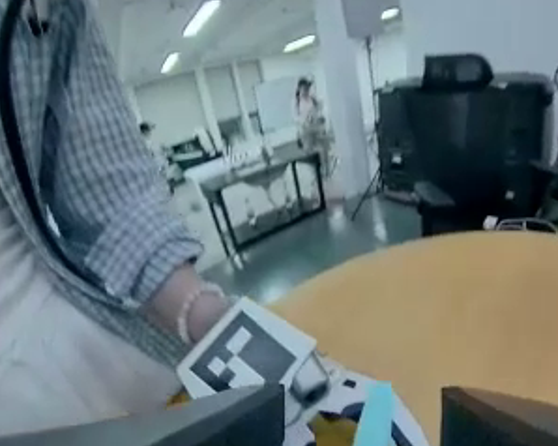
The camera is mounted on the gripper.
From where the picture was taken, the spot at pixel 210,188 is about 89.5 inches away.
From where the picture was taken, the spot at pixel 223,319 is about 6.9 inches away.
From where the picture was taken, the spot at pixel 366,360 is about 12.8 inches away.
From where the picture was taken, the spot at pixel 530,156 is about 47.5 inches away.
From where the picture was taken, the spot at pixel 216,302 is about 9.8 inches away.
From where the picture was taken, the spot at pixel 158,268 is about 9.7 inches away.
